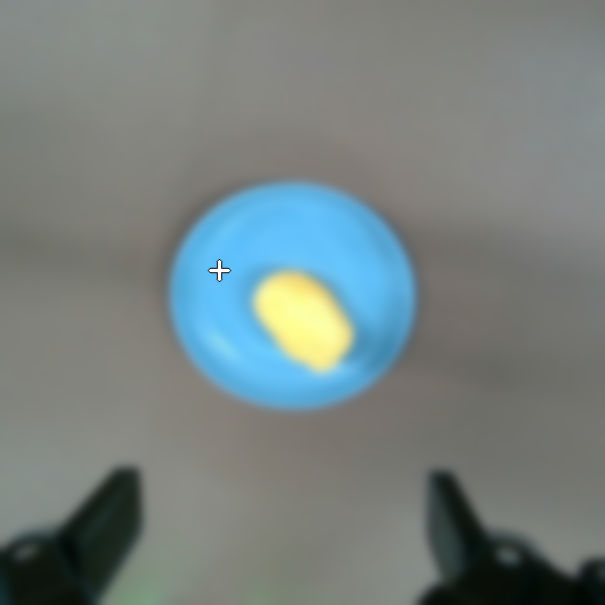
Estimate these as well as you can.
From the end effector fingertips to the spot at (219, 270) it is 26.3 cm.
